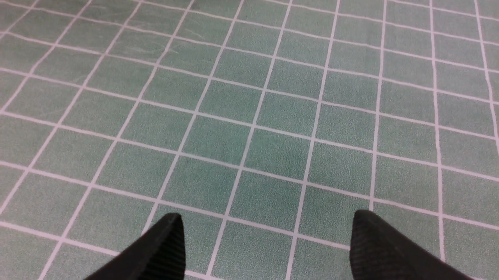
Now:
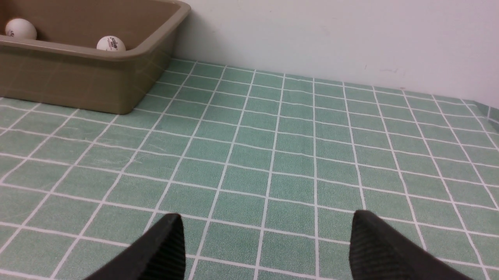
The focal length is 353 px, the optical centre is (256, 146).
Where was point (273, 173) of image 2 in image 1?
[329, 70]
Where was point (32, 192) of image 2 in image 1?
[64, 86]
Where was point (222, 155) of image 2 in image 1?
[269, 45]
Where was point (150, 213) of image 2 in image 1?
[189, 116]
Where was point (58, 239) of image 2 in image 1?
[95, 141]
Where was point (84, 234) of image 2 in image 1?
[121, 136]
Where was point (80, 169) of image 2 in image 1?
[112, 59]
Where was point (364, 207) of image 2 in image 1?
[436, 116]
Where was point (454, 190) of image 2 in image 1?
out of view
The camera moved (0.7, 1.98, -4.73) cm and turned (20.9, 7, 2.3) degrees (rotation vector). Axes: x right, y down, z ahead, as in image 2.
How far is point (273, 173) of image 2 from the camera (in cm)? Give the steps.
Match in image 1: (329, 70)
Lens distortion: small
With the camera's turn undone = (329, 70) rotated by (-20.9, -7, -2.3) degrees = (283, 199)
Shift in y = 199 - 173 = 26 px
Pixels from centre = 199 - 146 = 53 px
Depth = (focal length * move down - pixels from centre * move ahead) / shift = (353 * 1.98 - 53 * (-4.73)) / 26 = (698.94 - (-250.69)) / 26 = 949.63 / 26 = 36.5 cm
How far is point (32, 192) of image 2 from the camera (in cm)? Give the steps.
Match in image 1: (64, 86)
Lens distortion: small
With the camera's turn undone = (64, 86) rotated by (-20.9, -7, -2.3) degrees = (2, 226)
Shift in y = 226 - 192 = 34 px
Pixels from centre = 226 - 146 = 80 px
Depth = (focal length * move down - pixels from centre * move ahead) / shift = (353 * 1.98 - 80 * (-4.73)) / 34 = (698.94 - (-378.4)) / 34 = 1077.34 / 34 = 31.7 cm
